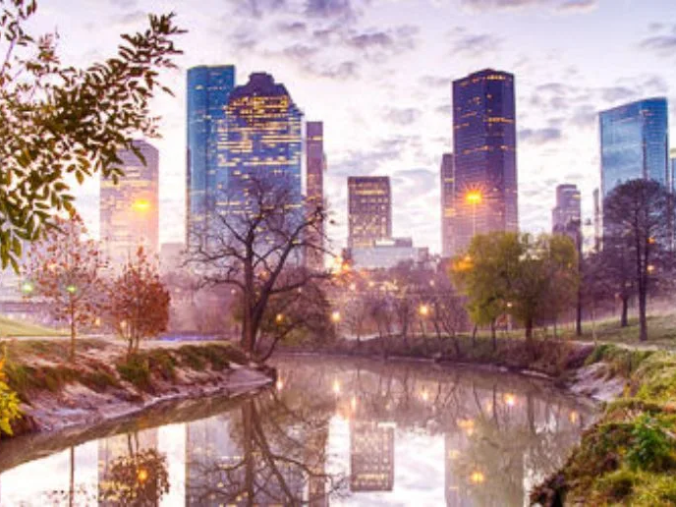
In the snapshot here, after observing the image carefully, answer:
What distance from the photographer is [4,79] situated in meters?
5.98

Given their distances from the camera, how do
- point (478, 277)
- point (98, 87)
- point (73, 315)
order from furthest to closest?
point (478, 277) > point (73, 315) > point (98, 87)

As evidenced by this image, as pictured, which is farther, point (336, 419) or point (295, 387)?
point (295, 387)

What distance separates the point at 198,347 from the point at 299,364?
68.5ft

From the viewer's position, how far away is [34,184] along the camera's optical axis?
484cm

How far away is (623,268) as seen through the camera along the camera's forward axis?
61.5 m

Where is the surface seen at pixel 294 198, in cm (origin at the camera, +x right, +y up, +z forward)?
(-293, 363, 4844)

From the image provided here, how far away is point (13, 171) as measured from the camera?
4941 mm

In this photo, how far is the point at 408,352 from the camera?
2919 inches

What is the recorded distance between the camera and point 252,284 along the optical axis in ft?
152

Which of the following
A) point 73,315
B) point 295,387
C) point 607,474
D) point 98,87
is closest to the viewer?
point 98,87

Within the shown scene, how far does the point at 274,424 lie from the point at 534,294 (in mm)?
34768

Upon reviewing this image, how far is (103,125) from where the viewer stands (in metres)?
5.37

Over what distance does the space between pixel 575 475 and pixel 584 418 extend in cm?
1672

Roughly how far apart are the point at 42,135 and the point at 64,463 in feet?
55.4

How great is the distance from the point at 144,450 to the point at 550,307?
43.4 m

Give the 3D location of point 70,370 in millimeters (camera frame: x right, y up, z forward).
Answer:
(-11277, -4945, 30177)

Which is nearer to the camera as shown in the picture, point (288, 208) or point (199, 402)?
point (199, 402)

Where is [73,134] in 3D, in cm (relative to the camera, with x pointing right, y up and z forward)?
(-194, 87, 525)

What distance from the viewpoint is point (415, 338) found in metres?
76.8

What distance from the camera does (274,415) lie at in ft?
103

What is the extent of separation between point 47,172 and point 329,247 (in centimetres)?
4164

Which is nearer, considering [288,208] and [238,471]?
[238,471]
